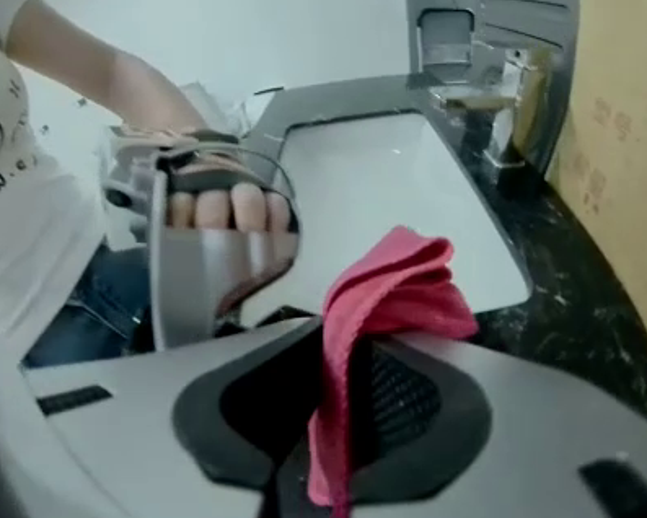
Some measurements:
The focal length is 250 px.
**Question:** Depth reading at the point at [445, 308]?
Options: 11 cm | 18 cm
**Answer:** 11 cm

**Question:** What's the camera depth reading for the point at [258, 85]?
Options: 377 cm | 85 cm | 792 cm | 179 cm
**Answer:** 179 cm

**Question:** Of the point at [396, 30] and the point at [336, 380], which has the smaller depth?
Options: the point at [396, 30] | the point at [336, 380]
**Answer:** the point at [336, 380]

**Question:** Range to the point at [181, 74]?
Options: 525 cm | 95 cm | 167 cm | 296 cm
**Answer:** 167 cm

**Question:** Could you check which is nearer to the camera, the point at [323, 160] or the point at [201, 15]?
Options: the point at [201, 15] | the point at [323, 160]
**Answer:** the point at [323, 160]

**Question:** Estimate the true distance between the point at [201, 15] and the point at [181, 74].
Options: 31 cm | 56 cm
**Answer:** 56 cm

